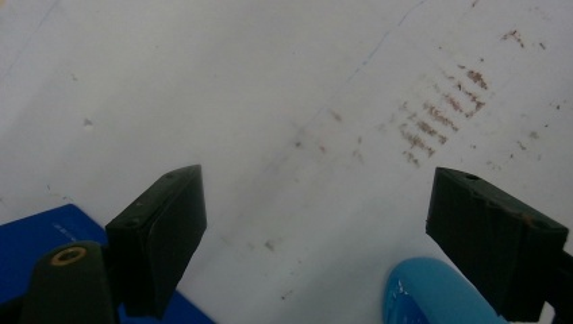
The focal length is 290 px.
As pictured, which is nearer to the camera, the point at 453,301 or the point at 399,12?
the point at 453,301

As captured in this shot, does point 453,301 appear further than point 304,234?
No

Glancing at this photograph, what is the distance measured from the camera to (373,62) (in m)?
0.192

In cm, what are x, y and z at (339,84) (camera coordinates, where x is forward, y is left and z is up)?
(19.5, -3.5, 5.2)

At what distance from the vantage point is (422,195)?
0.203m

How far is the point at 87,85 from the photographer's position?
20.4cm

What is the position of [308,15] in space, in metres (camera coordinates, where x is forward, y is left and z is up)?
(0.190, -0.014, 0.096)

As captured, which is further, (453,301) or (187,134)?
(187,134)

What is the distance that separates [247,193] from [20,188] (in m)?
0.171

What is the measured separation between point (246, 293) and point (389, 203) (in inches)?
4.92

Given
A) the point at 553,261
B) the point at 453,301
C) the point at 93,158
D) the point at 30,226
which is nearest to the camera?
the point at 553,261

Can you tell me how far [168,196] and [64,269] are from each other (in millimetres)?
27

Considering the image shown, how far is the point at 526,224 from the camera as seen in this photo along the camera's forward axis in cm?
6.3

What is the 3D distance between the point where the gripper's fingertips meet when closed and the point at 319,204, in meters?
0.097

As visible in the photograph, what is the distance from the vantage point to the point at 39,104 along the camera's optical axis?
20.8cm

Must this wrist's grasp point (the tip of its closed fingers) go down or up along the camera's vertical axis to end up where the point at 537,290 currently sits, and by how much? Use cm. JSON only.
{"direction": "down", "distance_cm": 2.1}

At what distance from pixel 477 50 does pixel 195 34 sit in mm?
185

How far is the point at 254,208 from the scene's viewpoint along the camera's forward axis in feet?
0.689

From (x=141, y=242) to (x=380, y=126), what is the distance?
6.64 inches

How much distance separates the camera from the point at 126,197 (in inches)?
8.42

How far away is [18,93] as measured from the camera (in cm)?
20.7

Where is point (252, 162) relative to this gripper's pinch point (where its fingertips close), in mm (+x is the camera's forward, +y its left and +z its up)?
(92, 34, 7)

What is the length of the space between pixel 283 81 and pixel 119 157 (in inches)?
5.07

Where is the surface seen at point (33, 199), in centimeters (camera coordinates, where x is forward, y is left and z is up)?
(21.8, 19.0, -2.7)

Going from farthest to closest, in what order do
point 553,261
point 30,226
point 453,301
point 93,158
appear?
point 93,158 → point 30,226 → point 453,301 → point 553,261

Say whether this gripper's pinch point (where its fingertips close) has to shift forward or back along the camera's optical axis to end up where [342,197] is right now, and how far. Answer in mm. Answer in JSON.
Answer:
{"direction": "forward", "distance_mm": 92}

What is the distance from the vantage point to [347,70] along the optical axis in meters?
0.193
